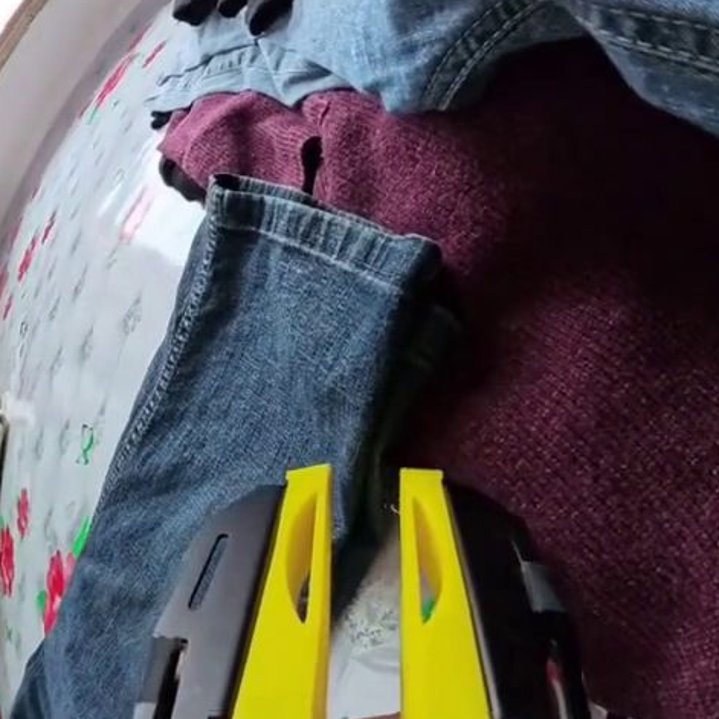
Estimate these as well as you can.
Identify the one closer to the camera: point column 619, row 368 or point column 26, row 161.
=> Point column 619, row 368, it seems.
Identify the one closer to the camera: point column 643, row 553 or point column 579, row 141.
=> Point column 643, row 553, it seems.
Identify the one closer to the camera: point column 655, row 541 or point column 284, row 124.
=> Point column 655, row 541, it seems.
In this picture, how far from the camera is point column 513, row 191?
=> Looks like 0.148 m.
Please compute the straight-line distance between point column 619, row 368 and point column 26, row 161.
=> I'd say 2.077 m.
